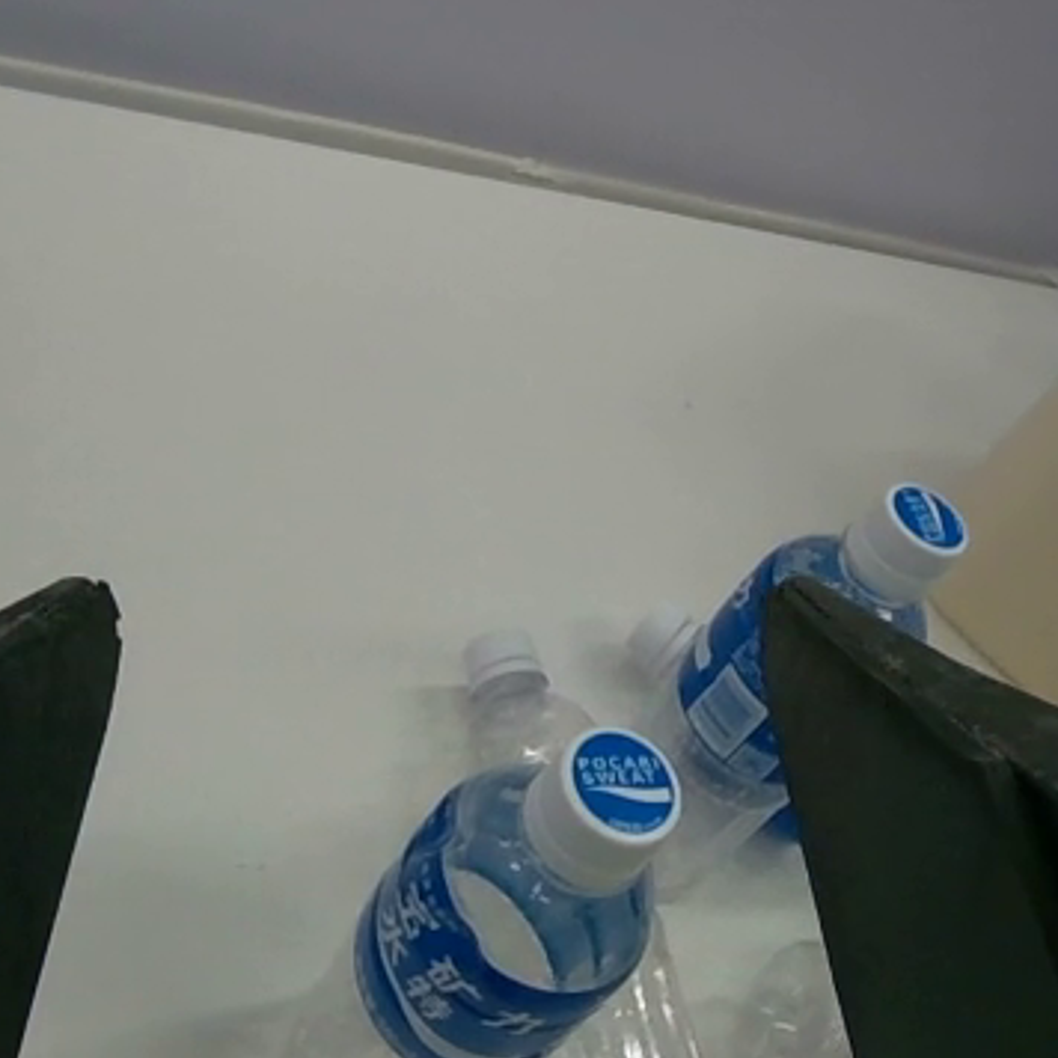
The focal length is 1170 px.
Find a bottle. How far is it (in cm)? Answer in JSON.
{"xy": [497, 934], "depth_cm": 26.4}
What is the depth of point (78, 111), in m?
0.669
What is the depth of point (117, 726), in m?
0.437
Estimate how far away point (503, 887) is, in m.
0.265
